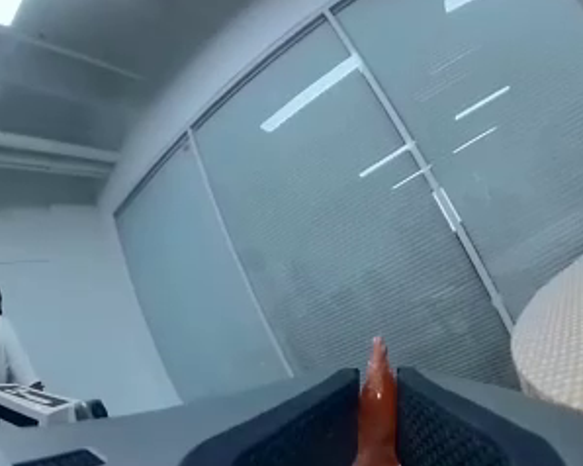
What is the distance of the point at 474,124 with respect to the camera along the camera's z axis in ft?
3.365

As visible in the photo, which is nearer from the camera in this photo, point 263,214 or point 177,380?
point 263,214

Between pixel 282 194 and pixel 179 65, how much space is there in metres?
1.340

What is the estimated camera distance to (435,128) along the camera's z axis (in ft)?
3.664

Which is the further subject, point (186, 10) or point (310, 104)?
point (186, 10)

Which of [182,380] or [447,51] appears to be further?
[182,380]

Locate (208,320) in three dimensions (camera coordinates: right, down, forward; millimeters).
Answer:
(-524, 530, 1841)

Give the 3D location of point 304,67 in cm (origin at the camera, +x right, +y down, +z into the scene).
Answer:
(3.3, -86.9, 145.6)

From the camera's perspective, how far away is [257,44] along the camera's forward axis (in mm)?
1618

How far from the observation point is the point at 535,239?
0.912 m

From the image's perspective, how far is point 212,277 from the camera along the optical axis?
1.803m

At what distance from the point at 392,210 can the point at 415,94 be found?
538 millimetres

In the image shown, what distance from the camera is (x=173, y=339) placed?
204.6 cm

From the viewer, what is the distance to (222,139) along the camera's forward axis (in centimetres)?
174.9

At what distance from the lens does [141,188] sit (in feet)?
7.207

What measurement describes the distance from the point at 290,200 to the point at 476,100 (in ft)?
3.253

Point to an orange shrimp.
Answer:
[370,418]

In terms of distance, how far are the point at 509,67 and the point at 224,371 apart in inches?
87.98
